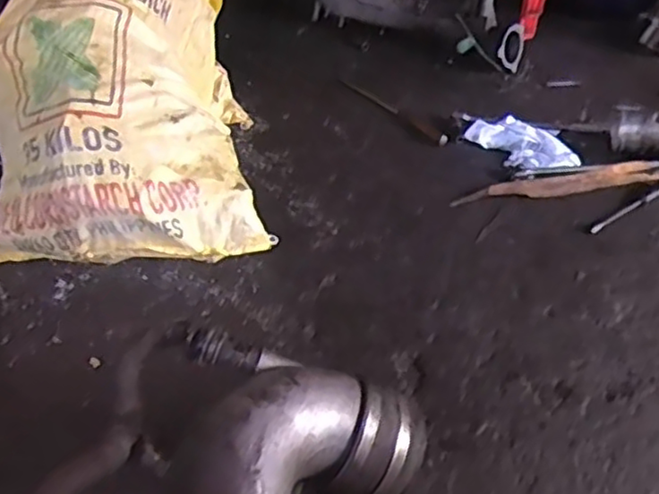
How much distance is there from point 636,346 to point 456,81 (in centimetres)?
87.4

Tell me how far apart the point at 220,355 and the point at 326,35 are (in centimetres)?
137.8

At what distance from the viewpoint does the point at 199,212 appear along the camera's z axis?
1.061 m

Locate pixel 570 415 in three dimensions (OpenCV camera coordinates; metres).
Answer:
(0.326, 0.228, 0.955)

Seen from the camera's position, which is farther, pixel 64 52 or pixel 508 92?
pixel 508 92

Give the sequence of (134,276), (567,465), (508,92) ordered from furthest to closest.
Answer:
(508,92) → (134,276) → (567,465)

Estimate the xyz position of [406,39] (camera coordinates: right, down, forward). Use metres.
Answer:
(0.213, -0.573, 1.848)

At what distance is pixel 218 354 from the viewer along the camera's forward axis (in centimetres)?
77.8

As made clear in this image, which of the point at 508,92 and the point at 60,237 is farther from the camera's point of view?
the point at 508,92

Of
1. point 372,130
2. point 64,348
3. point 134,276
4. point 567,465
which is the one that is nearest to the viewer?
point 567,465

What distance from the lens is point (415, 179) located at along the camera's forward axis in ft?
4.518

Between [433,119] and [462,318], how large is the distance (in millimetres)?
606

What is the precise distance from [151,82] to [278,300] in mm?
424

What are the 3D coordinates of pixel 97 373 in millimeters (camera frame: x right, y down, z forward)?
(-351, 191, 1009)

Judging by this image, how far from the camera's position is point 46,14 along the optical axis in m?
1.104

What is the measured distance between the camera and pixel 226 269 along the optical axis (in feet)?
3.814

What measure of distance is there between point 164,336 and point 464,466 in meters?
0.415

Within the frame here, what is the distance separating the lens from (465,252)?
3.938 feet

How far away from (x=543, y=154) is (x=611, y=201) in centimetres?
18.3

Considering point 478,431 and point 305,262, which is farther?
point 305,262

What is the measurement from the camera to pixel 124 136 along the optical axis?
3.412 ft

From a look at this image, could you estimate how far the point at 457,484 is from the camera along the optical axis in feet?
2.856

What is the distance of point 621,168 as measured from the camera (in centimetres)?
142.4
